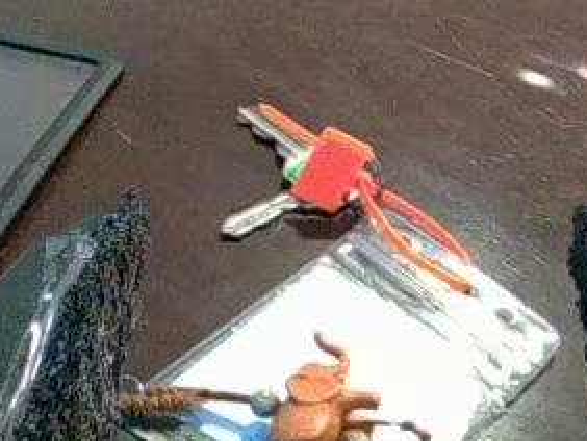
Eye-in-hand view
Prompt: The red-tagged key near [327, 182] length, in millimetres?
Response: 24 millimetres.

Prompt: Quick one: is the red-tagged key near [327, 182] under 30 millimetres wide?
Response: Yes.

Prompt: Between the red-tagged key near [327, 182] and the small orange elephant charm, what's closest to the camera?
Response: The small orange elephant charm.

Prompt: What's the distance between the small orange elephant charm near [317, 439] and the bare silver key near [263, 213], in millimetres?
Response: 82 millimetres.

